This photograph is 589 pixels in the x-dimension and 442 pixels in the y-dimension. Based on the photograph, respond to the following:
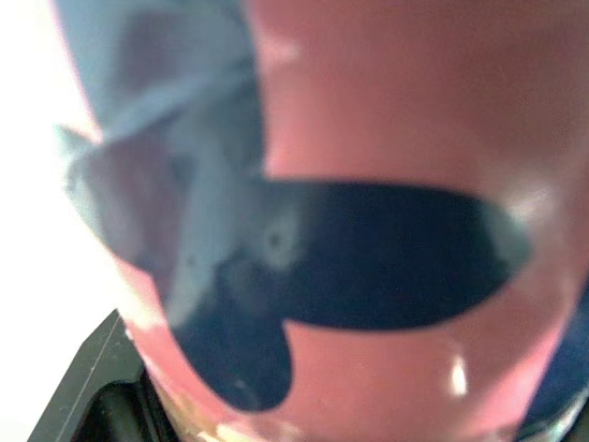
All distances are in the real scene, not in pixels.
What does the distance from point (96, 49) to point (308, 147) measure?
0.04 meters

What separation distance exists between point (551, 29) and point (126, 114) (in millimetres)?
64

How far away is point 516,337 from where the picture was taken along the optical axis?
0.05m

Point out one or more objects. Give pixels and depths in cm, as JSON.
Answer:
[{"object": "tube", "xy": [395, 112], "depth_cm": 5.1}]

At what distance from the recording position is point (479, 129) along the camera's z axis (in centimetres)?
5.1

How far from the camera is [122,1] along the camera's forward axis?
0.07m

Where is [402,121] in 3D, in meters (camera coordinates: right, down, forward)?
(0.013, -0.012, 0.051)

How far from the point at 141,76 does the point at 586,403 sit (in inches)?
3.20

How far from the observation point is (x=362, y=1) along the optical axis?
0.164 feet

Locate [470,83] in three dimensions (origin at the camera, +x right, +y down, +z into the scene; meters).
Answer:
(0.022, -0.017, 0.052)

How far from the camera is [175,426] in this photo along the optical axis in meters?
0.07

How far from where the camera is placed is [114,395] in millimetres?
63

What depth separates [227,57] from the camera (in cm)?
5.7

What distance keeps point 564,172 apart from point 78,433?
3.06 inches

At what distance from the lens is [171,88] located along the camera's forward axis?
6.0 centimetres
